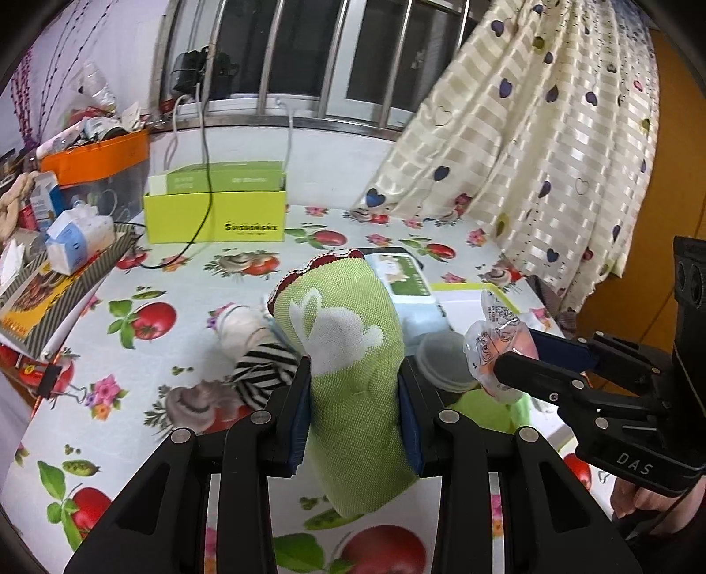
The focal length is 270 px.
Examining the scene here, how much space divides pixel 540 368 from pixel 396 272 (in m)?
0.23

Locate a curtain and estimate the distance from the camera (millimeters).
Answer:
(529, 155), 536 millimeters

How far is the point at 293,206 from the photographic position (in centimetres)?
61.5

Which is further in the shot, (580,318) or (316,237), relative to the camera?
(580,318)

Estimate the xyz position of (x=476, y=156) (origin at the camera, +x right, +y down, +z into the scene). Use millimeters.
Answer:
(291, -325, 521)

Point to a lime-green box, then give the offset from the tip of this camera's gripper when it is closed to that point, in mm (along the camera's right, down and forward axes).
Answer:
[216,212], offset (-231, -179, 279)

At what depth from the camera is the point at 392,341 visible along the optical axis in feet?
0.36

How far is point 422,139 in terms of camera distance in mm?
533

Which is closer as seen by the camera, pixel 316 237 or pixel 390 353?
pixel 390 353

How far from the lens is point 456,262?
0.54m

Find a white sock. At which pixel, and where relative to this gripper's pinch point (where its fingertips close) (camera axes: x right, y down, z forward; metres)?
(240,325), offset (-0.106, -0.007, 0.114)

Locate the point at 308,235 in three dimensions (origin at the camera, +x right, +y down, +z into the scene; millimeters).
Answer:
(-83, -120, 519)

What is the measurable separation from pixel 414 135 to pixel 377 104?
14.1 centimetres

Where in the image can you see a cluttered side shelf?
(57,247)

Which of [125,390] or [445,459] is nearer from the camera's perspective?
[445,459]

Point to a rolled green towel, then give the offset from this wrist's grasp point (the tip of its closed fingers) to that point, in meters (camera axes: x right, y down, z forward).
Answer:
(348, 349), offset (-0.001, -0.015, -0.029)

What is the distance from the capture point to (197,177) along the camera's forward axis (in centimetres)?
36.5

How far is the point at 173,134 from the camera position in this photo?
1.481ft

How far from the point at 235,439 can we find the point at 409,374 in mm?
68

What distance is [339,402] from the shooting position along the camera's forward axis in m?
0.10

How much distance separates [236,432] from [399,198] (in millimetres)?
628

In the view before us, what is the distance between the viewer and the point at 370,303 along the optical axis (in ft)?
0.37
